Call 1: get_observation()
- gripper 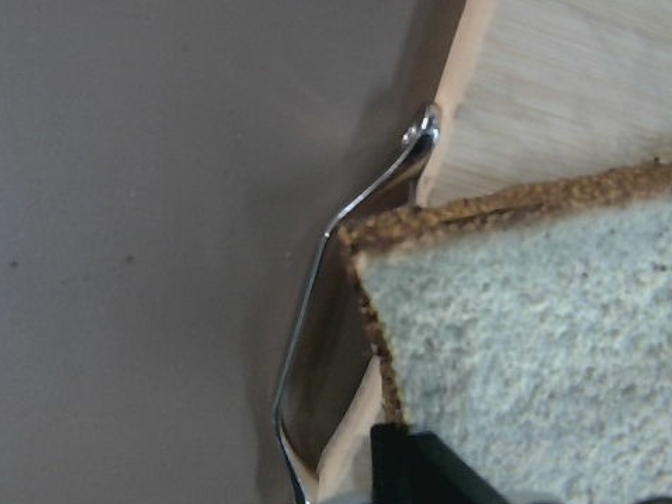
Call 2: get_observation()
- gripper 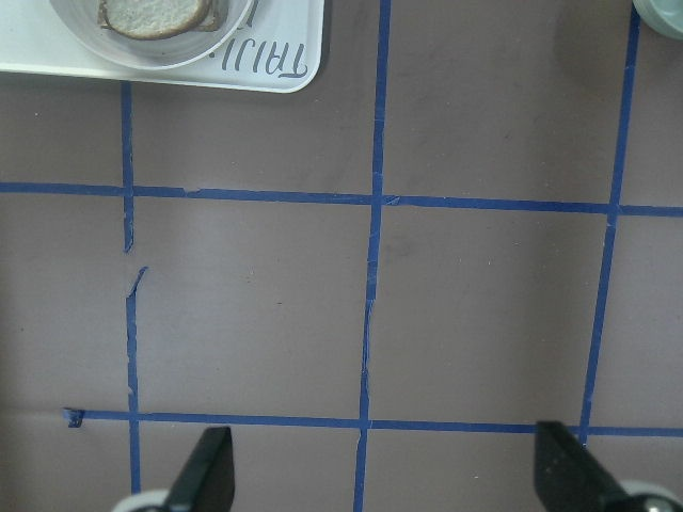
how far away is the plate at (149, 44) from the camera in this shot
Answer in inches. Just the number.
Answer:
18
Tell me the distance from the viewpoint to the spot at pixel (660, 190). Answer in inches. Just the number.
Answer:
19
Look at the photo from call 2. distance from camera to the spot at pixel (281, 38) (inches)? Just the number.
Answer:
18
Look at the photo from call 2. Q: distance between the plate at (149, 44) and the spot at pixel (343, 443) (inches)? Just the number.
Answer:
17
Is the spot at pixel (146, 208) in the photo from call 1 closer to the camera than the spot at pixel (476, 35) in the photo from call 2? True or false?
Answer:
true
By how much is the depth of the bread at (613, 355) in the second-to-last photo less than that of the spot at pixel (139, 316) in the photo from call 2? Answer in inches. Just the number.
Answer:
14
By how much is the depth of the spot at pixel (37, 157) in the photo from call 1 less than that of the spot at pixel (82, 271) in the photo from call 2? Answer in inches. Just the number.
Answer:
14
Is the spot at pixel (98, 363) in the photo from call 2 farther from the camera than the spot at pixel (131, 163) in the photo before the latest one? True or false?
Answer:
true
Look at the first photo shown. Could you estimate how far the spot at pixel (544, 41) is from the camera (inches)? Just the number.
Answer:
6
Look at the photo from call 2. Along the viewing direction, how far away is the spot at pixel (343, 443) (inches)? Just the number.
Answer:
21
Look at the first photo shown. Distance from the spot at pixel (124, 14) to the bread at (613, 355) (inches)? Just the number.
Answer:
5
